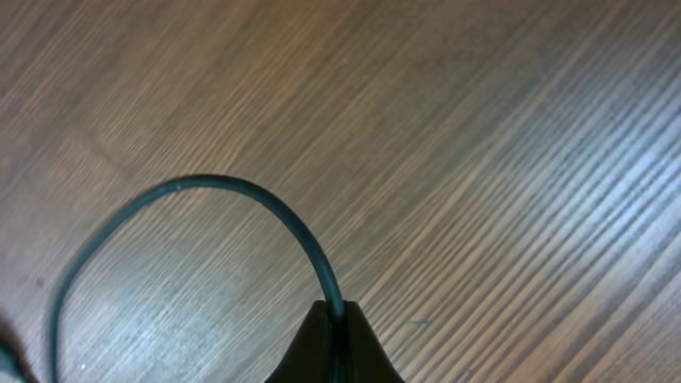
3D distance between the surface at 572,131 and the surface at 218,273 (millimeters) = 243
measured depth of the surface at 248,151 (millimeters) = 221
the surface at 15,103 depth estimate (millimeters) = 226
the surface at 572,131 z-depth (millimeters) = 213
